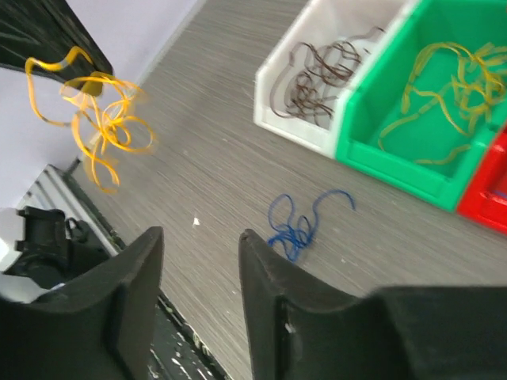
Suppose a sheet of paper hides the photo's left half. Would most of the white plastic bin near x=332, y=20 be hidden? no
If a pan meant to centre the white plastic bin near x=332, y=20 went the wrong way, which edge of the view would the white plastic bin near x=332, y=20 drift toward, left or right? right
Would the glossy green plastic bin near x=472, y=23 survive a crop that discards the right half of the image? no
